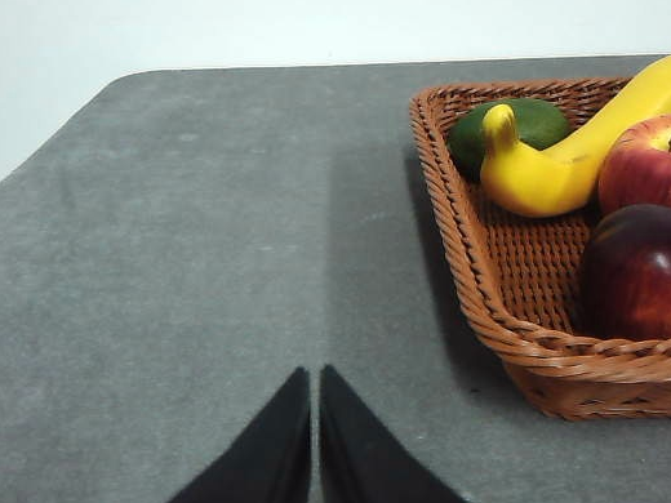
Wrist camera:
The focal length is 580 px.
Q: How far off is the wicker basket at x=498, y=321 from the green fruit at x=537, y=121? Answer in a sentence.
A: The straight-line distance between the green fruit at x=537, y=121 and the wicker basket at x=498, y=321 is 8.4 in.
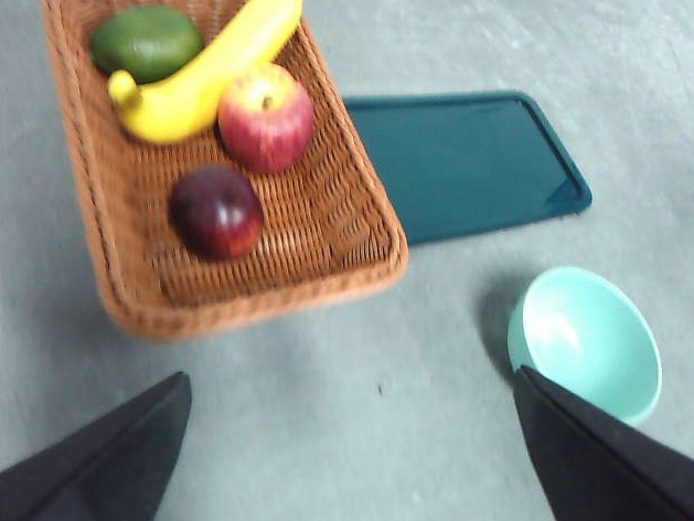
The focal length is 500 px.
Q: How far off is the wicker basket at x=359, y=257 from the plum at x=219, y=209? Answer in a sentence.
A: The straight-line distance between the plum at x=219, y=209 and the wicker basket at x=359, y=257 is 4.2 in.
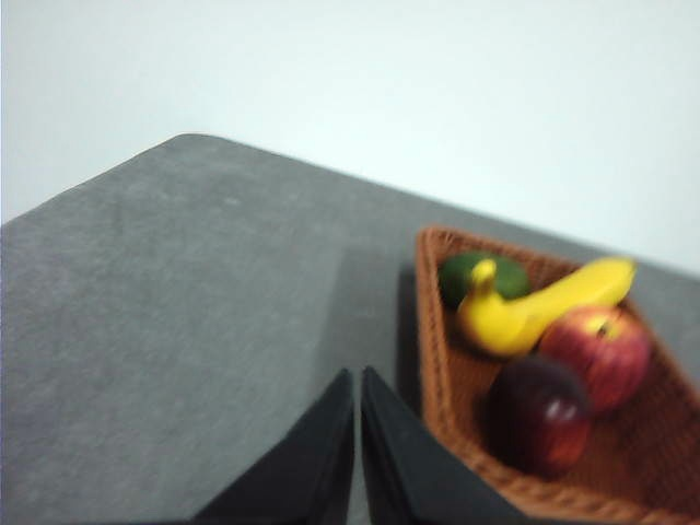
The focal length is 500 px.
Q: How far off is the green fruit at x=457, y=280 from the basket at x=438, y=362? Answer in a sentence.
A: The straight-line distance between the basket at x=438, y=362 and the green fruit at x=457, y=280 is 5.8 in.
